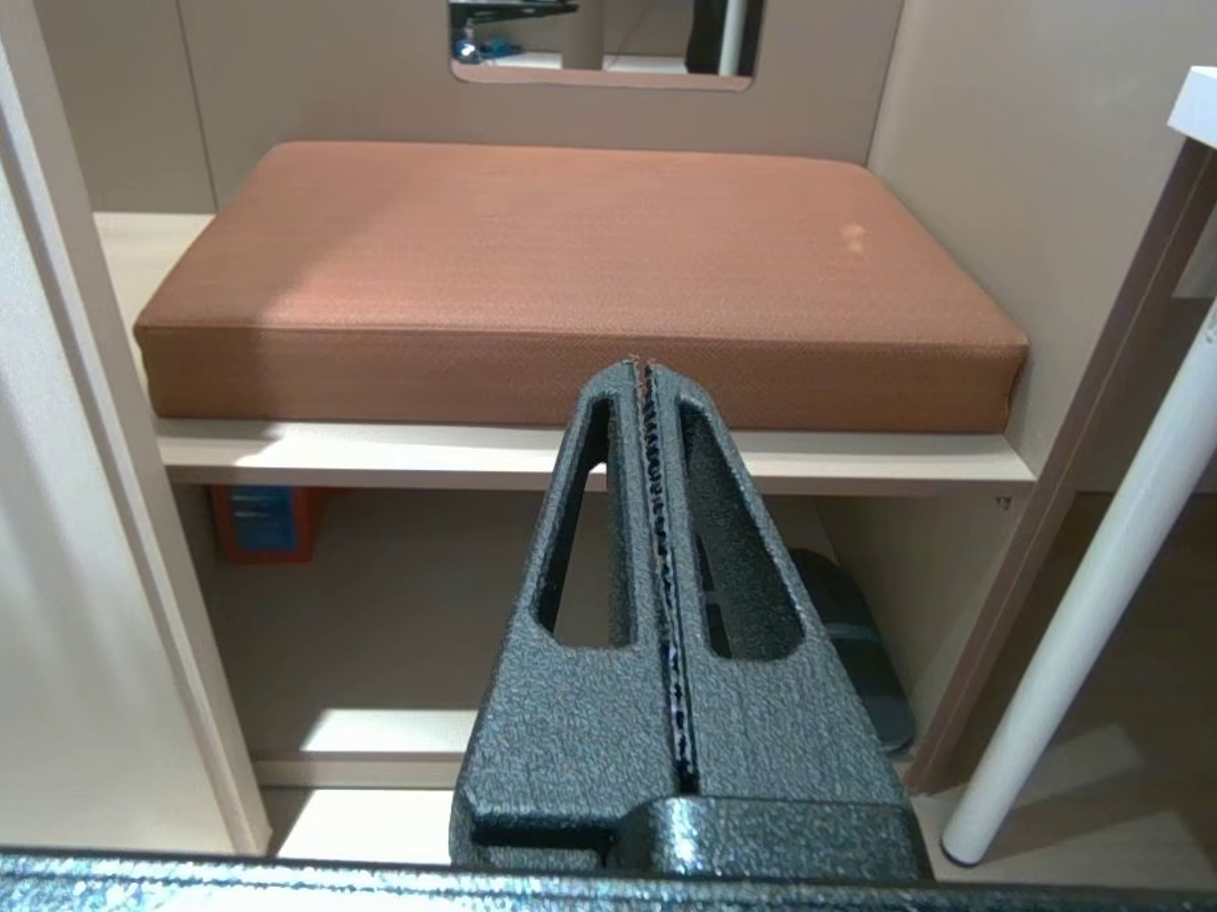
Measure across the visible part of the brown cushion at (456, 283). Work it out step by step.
Real size ≈ 67.1 cm
Edge pixels: (166, 277), (988, 296)
Size in pixels = √((988 − 166)² + (296 − 277)²) = 822 px
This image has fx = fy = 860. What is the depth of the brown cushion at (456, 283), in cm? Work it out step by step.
Distance = focal length × real size / size in pixels = 860 × 67.1 / 822 = 70.2 cm
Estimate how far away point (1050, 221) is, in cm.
64.4
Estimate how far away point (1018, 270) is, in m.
0.684
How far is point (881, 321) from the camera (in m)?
0.664
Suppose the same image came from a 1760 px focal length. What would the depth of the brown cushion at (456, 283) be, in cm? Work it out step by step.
Distance = focal length × real size / size in pixels = 1760 × 67.1 / 822 = 143.7 cm
